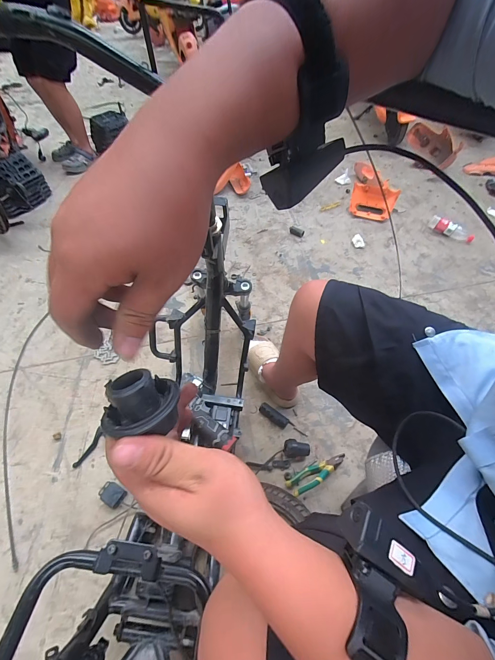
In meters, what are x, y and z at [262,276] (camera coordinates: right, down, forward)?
(0.068, -0.242, 1.283)

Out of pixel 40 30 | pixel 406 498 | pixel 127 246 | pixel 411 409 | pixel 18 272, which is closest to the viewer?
pixel 127 246

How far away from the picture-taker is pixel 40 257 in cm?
132.5

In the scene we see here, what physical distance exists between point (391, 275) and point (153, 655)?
1.39m

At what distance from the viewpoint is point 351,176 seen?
6.118ft

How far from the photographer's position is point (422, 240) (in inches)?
56.80

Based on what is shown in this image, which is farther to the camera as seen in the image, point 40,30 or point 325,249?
point 325,249

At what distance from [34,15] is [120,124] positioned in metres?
1.97

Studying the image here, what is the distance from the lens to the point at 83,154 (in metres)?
1.75

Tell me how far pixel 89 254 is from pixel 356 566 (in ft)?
0.92

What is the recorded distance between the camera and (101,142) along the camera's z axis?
6.131ft

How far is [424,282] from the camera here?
125.1 centimetres

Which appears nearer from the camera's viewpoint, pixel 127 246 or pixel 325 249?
pixel 127 246

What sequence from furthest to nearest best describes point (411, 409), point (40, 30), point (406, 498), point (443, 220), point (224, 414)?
point (443, 220)
point (224, 414)
point (411, 409)
point (406, 498)
point (40, 30)

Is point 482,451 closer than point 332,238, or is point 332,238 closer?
point 482,451

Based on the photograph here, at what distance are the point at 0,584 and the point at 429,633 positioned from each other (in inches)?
36.60

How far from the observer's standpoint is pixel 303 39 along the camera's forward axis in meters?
0.15

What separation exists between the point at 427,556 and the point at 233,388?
0.73 m

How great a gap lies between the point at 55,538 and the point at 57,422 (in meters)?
0.31

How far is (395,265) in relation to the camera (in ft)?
4.42

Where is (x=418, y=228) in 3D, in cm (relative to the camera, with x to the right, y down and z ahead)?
(91.8, -54.7, 151.5)

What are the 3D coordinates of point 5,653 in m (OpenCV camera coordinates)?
(-0.249, 0.332, 0.290)

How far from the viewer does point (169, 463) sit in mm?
180
